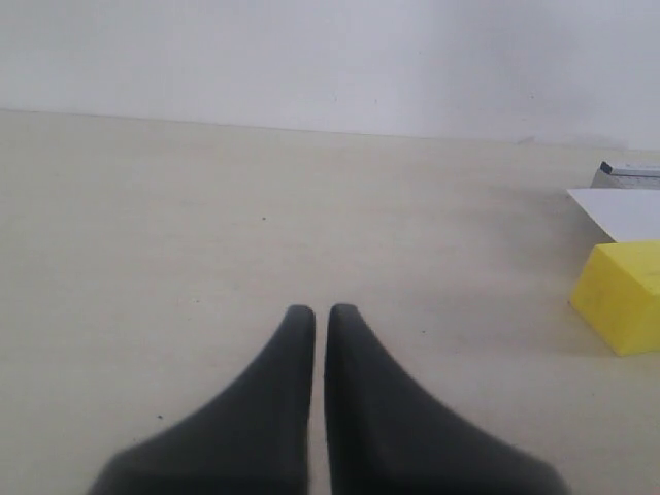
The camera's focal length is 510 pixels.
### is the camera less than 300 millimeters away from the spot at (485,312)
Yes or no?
no

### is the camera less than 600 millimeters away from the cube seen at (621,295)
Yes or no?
yes

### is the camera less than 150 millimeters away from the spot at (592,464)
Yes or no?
no

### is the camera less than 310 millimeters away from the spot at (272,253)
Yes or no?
no

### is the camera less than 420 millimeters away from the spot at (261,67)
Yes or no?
no

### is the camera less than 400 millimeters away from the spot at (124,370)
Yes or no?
yes

